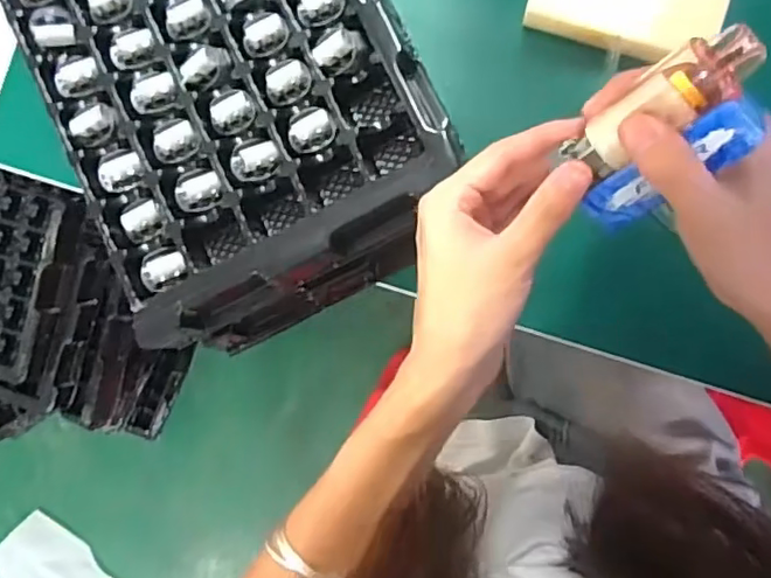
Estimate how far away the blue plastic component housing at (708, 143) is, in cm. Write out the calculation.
Endpoints: (593, 219), (764, 109)
Physical size ≈ 8.7 cm
Size in pixels = √((764 − 593)² + (219 − 109)²) = 203 px
Focal length ≈ 660 px
Distance = focal length × physical size ÷ size in pixels = 660 × 8.7 ÷ 203 = 28.3 cm
